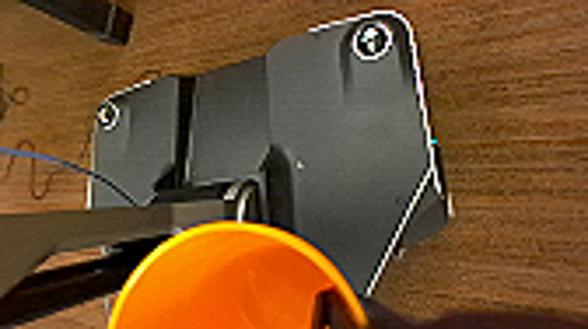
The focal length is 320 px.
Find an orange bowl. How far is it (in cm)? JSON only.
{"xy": [229, 281], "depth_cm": 17.4}
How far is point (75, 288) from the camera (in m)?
0.266
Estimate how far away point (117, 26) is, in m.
0.943
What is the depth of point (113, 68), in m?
0.915
